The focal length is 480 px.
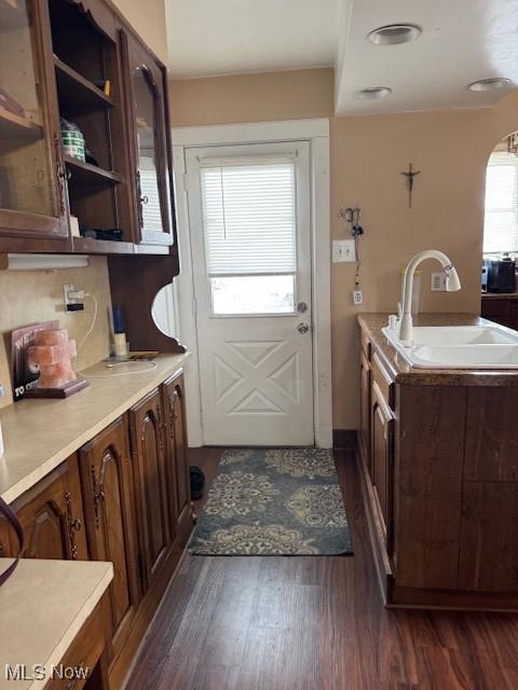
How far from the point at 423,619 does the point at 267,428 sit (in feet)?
5.94

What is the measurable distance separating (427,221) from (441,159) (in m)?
0.39

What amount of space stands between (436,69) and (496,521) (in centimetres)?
201

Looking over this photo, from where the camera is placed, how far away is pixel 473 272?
314cm

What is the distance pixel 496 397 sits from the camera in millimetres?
1633

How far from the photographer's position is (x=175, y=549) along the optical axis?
2.10 meters

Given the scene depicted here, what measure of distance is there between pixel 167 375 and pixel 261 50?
1983 mm

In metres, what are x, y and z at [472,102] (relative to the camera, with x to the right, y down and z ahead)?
(1.27, -1.45, 2.90)

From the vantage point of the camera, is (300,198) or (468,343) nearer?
(468,343)

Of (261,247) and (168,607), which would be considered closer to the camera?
(168,607)

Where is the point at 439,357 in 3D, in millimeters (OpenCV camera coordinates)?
(798, 55, 2139)

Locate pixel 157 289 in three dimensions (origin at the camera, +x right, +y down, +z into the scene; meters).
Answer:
(-0.47, -0.26, 2.24)

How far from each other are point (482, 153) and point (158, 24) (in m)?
2.04

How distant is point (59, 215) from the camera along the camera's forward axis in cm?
134

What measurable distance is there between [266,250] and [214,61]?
1.15 meters

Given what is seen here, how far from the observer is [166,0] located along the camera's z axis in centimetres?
219

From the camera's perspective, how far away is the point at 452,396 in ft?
5.43

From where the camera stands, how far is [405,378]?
1.63 meters

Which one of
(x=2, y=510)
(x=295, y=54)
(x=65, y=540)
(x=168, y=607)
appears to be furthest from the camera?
(x=295, y=54)

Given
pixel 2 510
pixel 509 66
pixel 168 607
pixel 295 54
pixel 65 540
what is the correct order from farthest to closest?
1. pixel 295 54
2. pixel 509 66
3. pixel 168 607
4. pixel 65 540
5. pixel 2 510

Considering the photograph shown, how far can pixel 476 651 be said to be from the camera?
5.41 feet

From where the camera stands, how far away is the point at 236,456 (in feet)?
11.0

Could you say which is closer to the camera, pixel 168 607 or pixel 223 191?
pixel 168 607
